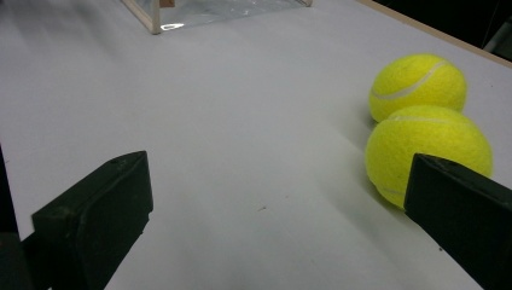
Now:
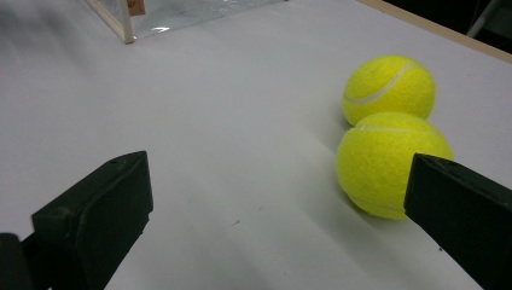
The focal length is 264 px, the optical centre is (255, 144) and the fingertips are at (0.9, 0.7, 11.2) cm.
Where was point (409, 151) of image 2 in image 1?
[449, 141]
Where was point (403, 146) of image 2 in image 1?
[443, 136]
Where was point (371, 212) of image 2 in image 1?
[399, 204]
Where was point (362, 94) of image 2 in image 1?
[393, 90]
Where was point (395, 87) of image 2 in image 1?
[428, 83]
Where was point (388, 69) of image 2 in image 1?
[420, 66]
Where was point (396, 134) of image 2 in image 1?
[435, 124]
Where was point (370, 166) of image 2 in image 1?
[406, 154]
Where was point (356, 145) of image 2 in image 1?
[391, 135]
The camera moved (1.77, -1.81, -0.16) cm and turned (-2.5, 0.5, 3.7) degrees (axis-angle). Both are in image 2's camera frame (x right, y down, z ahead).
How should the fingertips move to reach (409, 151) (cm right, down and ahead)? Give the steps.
Match in image 1: (449, 141)
Lens distortion: small
With the camera's turn undone = (449, 141) rotated by (2.5, -0.5, -3.7) degrees = (445, 117)
Disparity in x = 445 - 409 = 36 px
Pixels from centre = 445 - 255 = 190 px
Depth = (focal length * move right - pixels from centre * move ahead) / disparity = (264 * 1.77 - 190 * (-0.16)) / 36 = (467.28 - (-30.4)) / 36 = 497.68 / 36 = 13.8 cm
Right of the camera: about 8.2 cm
Down from the camera: about 0.4 cm
From the fingertips = (right, down, depth) - fingertips = (8.2, 0.4, 13.8) - (0.9, 0.7, 11.2) = (7.3, -0.3, 2.6) cm
Between the fingers? no
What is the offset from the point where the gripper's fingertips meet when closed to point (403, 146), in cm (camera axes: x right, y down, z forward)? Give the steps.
Match in image 1: (443, 136)
Lens distortion: small
With the camera's turn undone = (443, 136) rotated by (2.5, -0.5, -3.7) degrees = (439, 113)
Disparity in x = 439 - 403 = 36 px
Pixels from centre = 439 - 255 = 184 px
Depth = (focal length * move right - pixels from centre * move ahead) / disparity = (264 * 1.77 - 184 * (-0.16)) / 36 = (467.28 - (-29.44)) / 36 = 496.72 / 36 = 13.8 cm
Right of the camera = (x - centre x) * depth / focal length = (403 - 255) * 13.8 / 264 = 7.7 cm
Down from the camera = (y - centre y) * depth / focal length = (146 - 144) * 13.8 / 264 = 0.1 cm
From the fingertips = (right, down, depth) - fingertips = (7.7, 0.1, 13.8) - (0.9, 0.7, 11.2) = (6.8, -0.6, 2.6) cm
Between the fingers? no
